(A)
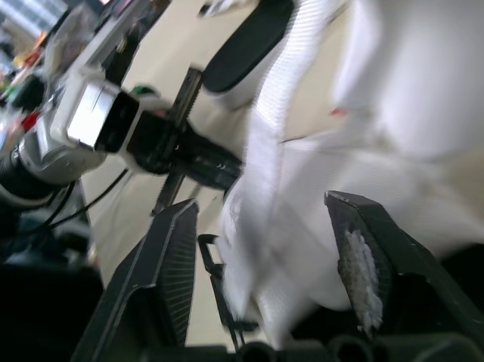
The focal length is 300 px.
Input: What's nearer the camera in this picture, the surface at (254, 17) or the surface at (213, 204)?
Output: the surface at (213, 204)
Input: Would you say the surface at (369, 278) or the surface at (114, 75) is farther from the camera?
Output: the surface at (114, 75)
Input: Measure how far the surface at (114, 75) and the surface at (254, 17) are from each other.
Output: 19.3 cm
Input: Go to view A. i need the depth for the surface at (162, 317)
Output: 6.6 cm
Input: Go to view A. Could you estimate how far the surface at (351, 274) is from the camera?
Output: 8.2 cm
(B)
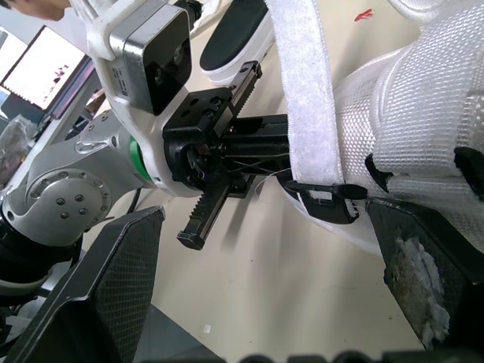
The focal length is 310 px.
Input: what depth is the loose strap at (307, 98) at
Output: 10.2 cm
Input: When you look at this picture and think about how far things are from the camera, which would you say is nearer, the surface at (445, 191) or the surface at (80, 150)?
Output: the surface at (445, 191)
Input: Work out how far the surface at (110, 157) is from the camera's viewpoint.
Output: 20.7 cm
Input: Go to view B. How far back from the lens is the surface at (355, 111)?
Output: 10.1 cm
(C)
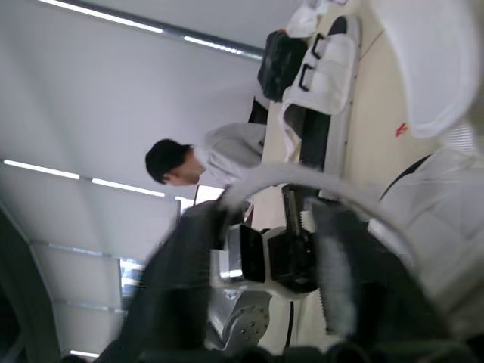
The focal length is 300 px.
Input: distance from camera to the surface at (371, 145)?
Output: 28.6 cm
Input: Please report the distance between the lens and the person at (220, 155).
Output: 104.2 cm
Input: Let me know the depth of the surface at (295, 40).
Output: 59.6 cm
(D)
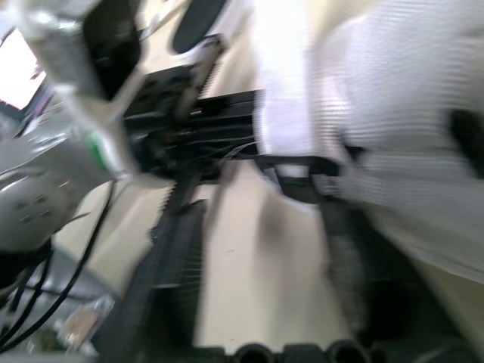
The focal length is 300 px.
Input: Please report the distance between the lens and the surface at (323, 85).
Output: 8.8 cm
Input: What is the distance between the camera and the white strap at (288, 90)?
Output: 9.1 cm
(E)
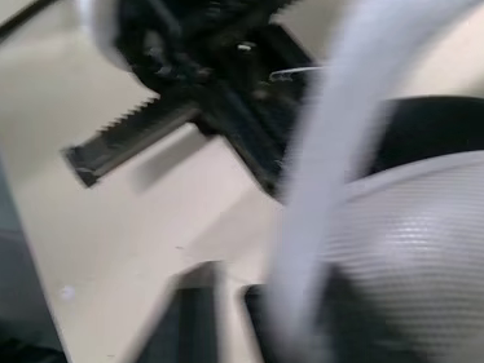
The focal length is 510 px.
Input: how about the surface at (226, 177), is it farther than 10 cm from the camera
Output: yes
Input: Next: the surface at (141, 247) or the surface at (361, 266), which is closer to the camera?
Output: the surface at (361, 266)
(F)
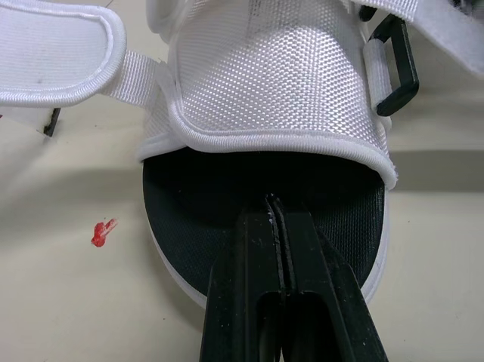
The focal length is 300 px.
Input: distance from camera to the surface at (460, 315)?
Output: 8.4 cm
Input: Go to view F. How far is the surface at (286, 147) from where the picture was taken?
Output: 8.2 cm
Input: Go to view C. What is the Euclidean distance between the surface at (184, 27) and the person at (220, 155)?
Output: 46.7 cm
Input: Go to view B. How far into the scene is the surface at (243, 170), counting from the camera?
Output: 18.0 cm
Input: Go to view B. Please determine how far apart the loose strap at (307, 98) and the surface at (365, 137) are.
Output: 2.2 cm
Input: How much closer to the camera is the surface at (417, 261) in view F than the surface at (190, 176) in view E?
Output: 11.4 cm
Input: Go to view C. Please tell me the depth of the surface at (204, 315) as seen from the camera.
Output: 6.8 cm
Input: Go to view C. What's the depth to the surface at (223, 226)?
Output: 8.8 cm
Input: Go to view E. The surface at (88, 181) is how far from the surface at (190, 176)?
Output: 4.8 cm
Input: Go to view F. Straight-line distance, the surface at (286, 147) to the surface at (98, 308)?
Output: 8.7 cm
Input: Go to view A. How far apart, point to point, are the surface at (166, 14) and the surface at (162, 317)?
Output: 67.9 cm
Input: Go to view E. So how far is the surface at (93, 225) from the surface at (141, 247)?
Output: 2.8 cm
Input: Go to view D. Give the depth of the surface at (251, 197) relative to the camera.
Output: 18.6 cm
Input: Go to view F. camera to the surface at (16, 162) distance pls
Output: 16.8 cm
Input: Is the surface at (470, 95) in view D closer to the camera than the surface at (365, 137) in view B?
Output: yes
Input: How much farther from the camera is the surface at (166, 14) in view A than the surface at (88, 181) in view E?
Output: 43.9 cm
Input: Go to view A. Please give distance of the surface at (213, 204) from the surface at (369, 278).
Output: 18.7 cm
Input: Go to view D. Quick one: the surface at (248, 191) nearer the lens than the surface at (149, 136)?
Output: no
